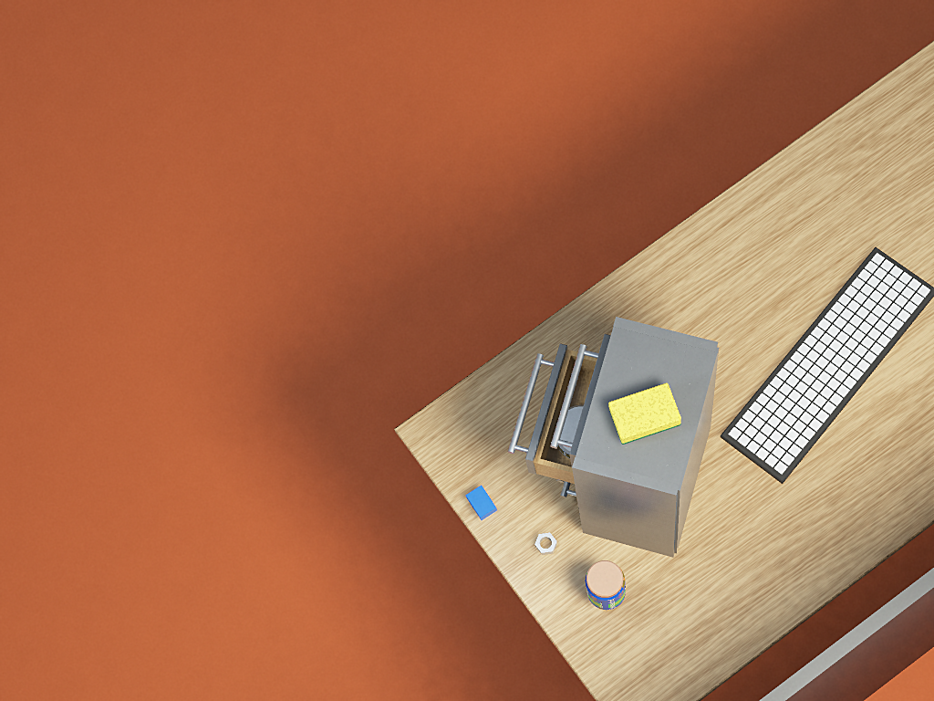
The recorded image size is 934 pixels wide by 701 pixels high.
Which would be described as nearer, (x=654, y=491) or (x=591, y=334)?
(x=654, y=491)

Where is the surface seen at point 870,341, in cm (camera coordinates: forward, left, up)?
(304.2, -68.3, 1.5)

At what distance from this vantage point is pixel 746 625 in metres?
2.925

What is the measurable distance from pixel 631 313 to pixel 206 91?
1.593 metres

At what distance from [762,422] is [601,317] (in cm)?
33.5

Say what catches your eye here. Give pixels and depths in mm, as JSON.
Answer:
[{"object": "sponge", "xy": [645, 413], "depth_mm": 2592}, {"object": "keyboard", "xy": [828, 365], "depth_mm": 3036}]

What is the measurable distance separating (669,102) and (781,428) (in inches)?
53.70

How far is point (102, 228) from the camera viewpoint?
4.212 metres

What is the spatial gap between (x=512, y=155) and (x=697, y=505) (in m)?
1.398

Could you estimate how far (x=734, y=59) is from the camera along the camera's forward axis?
4.193 metres

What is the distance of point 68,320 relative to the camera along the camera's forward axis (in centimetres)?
414.4

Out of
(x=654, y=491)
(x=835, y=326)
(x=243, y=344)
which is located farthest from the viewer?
(x=243, y=344)

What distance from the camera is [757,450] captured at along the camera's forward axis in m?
3.004

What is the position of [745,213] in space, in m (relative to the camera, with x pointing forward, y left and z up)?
(3.158, -0.490, 0.241)

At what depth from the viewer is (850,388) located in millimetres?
3019

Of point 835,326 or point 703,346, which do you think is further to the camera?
point 835,326

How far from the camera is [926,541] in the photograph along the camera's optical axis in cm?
378.7

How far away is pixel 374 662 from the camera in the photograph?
381.8 centimetres
